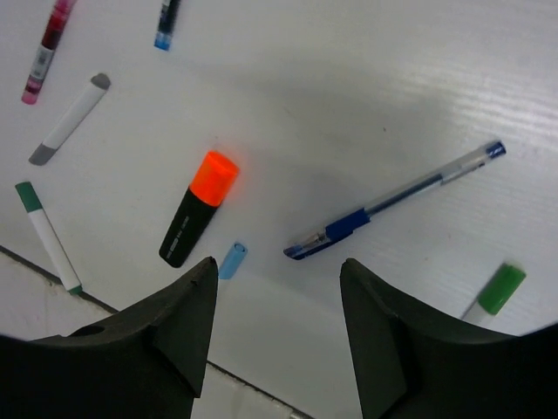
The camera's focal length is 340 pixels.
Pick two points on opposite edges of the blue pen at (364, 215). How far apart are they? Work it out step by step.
True size ≈ 14.8 cm
Endpoints: (288, 255), (503, 145)
Size in the image = √((503 - 288)² + (255 - 145)²) = 242 px
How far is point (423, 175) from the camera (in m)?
0.206
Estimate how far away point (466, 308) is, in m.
0.216
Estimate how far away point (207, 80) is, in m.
0.241
